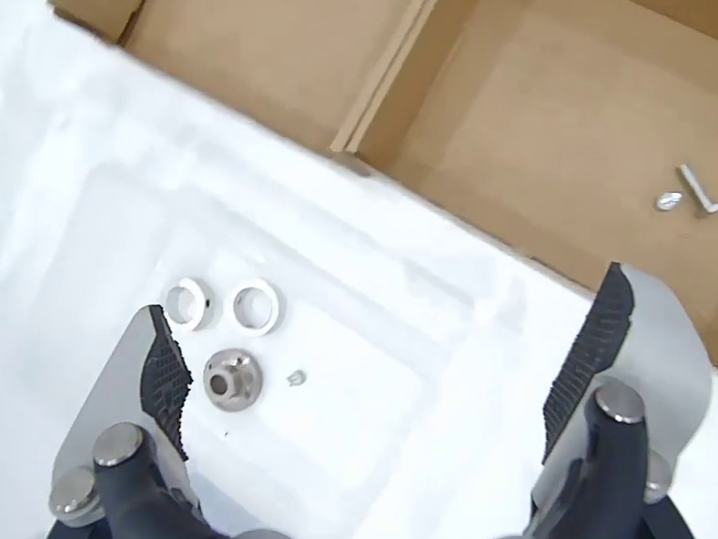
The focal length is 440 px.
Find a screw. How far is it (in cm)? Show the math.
Position in the image: (709, 206)
Opposite edges: (678, 167), (716, 212)
Apparent size = √((716 - 678)² + (212 - 167)²) = 59 px
True size ≈ 4.1 cm
Depth = focal length × true size / apparent size = 440 × 4.1 / 59 = 30.6 cm
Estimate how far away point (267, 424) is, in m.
0.389
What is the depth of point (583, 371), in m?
0.095
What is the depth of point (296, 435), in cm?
38.3
